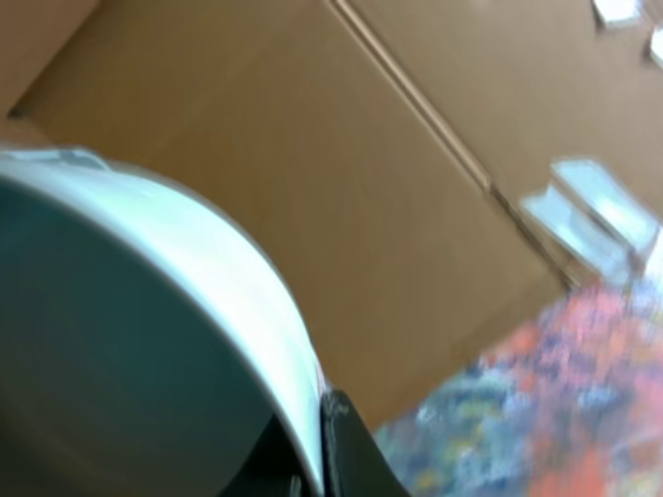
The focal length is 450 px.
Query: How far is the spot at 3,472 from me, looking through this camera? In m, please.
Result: Looks like 0.119m.
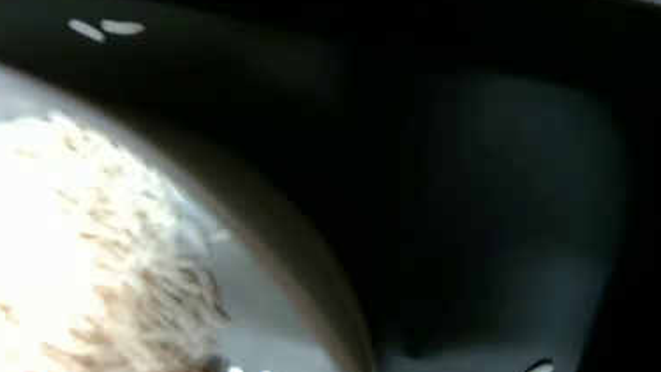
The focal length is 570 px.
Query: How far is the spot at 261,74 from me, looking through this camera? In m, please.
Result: Looks like 0.101m.
